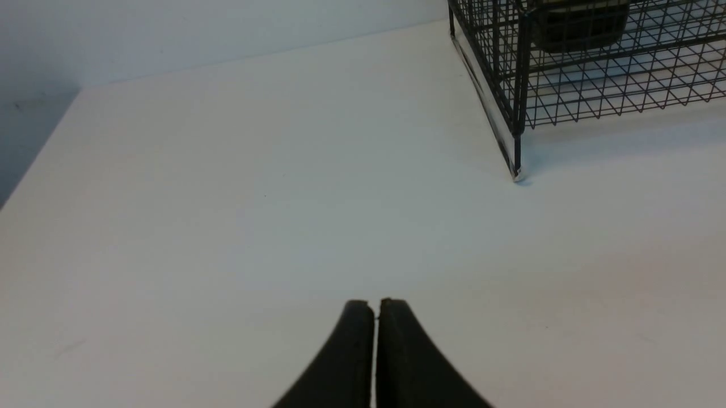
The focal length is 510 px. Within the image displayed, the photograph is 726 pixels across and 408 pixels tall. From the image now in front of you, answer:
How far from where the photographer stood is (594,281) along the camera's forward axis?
0.995 ft

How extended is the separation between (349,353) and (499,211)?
0.935ft

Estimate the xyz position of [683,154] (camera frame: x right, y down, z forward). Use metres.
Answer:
(0.229, -0.040, 0.370)

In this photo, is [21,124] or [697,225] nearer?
[697,225]

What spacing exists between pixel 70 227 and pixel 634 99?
1.528 ft

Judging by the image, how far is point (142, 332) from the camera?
0.325 m

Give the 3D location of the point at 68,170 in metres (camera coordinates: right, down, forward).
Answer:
(-0.272, -0.037, 0.472)

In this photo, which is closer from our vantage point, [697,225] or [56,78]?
[697,225]

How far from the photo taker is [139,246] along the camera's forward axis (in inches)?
15.13

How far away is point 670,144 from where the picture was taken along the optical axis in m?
0.380

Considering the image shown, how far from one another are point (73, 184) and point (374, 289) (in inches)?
11.93

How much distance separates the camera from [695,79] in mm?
426

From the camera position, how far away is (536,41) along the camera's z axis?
1.244 ft

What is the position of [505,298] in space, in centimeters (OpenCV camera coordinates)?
(8.3, 5.2, 30.4)

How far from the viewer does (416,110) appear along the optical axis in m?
0.463

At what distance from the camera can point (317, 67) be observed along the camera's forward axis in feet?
1.806

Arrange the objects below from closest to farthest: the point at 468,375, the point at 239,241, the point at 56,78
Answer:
1. the point at 468,375
2. the point at 239,241
3. the point at 56,78

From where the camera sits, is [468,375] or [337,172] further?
[337,172]

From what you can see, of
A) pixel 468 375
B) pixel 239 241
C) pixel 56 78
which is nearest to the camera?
pixel 468 375

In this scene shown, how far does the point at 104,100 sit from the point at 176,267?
30.1 cm

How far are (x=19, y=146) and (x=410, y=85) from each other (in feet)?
1.569

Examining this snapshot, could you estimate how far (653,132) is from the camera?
392 millimetres

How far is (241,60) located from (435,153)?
0.293 m
